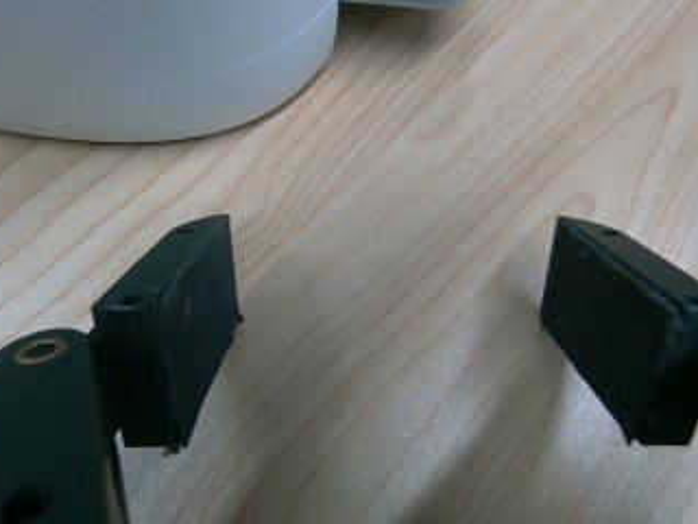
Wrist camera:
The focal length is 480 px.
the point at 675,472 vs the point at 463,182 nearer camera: the point at 675,472
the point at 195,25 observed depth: 95 mm
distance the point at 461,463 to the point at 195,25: 101 mm
